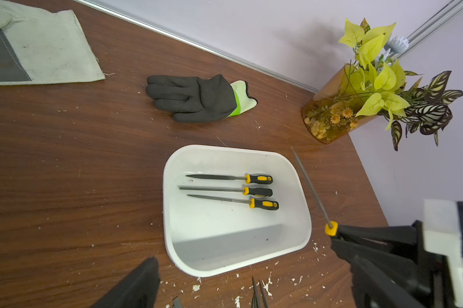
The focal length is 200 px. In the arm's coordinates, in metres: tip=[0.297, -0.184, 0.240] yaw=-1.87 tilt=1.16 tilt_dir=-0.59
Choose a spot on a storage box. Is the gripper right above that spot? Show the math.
Storage box: pixel (235, 234)
Spot straight below the gripper: (155, 283)
Offset right in the picture ≈ 0.108 m
Offset up in the picture ≈ 0.068 m
Picture right, in the arm's axes = (cos(yaw), sin(yaw)) = (cos(-1.87), sin(-1.87)) = (-0.295, -0.956)
Picture up, in the arm's axes = (-sin(yaw), cos(yaw)) = (0.956, -0.295)
Move = offset right × picture right + offset up × picture up = 0.108 × (-0.295, -0.956) + 0.068 × (0.956, -0.295) = (0.033, -0.123) m
Goal = tip + move = (0.297, -0.184) + (0.033, -0.123) = (0.330, -0.307) m
Distance to move = √(0.033² + (-0.123)²) = 0.127 m
Lined up (within 0.02 m)? 0.127 ≥ 0.02, so no
